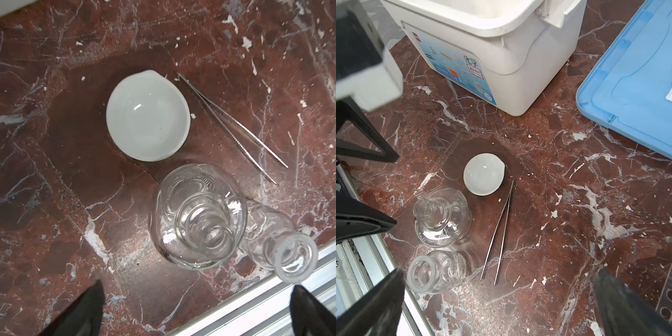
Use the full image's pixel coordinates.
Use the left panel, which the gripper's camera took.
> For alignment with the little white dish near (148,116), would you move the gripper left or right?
left
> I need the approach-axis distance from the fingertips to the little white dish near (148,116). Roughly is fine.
12 centimetres
